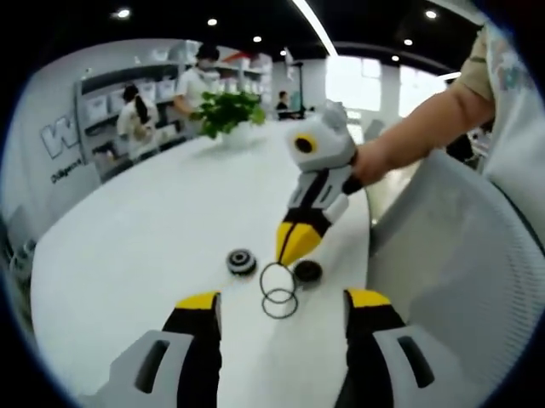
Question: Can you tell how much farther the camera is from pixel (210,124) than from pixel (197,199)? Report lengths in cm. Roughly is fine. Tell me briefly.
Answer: Behind pixel (197,199), at a greater camera distance, sits pixel (210,124), by 30 cm.

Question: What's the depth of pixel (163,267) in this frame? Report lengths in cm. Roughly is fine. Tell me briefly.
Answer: The z-distance from the camera to pixel (163,267) is 25 cm.

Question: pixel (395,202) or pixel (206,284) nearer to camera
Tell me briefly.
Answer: Looking at pixel (395,202) and pixel (206,284), the camera sits closer to pixel (206,284).

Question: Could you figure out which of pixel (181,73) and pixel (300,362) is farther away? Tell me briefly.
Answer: Measured from the camera, the farther of pixel (181,73) and pixel (300,362) is pixel (181,73).

